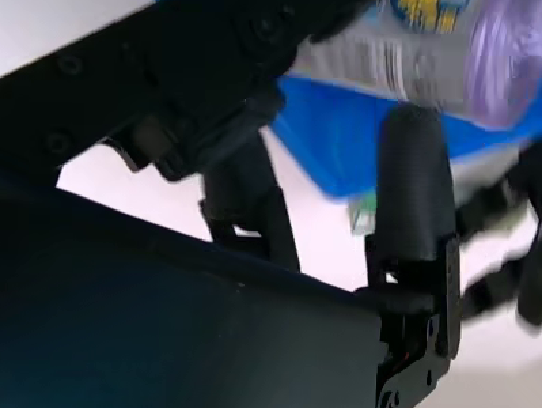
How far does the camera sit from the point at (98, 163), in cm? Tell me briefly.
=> The point at (98, 163) sits 38.2 cm from the camera.
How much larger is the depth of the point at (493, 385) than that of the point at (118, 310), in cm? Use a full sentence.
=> The depth of the point at (493, 385) exceeds that of the point at (118, 310) by 80.2 cm.
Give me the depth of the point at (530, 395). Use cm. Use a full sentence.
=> Along the camera's viewing axis, the point at (530, 395) is 87.0 cm out.
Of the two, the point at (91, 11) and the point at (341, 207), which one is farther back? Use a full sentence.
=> Comparing how far the point at (91, 11) and the point at (341, 207) are from the camera, the farther is the point at (341, 207).
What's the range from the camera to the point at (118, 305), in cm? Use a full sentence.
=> The photo places the point at (118, 305) at a depth of 6.2 cm.
